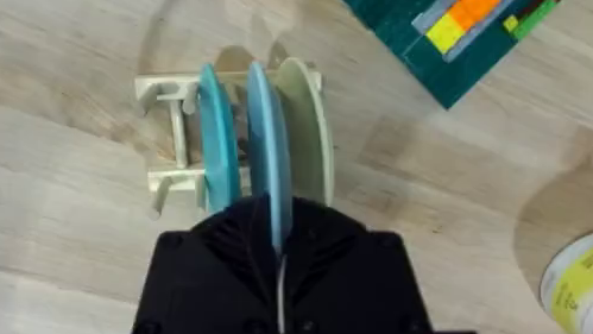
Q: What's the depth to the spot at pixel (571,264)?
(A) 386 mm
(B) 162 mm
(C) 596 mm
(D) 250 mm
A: A
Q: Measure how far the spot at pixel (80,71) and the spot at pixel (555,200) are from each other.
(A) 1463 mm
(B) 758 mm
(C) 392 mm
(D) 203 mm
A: C
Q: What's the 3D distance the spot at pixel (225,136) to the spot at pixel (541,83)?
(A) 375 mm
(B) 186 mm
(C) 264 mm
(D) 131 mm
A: C
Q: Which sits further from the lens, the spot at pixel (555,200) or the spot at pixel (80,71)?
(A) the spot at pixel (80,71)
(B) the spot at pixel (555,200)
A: B
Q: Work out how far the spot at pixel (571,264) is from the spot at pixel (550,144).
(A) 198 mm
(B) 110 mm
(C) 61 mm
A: B
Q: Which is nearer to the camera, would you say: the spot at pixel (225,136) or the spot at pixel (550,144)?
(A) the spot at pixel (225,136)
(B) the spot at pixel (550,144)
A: A
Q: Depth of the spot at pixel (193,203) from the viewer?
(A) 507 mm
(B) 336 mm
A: B
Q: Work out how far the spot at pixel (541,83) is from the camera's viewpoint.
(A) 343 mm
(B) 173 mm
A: A
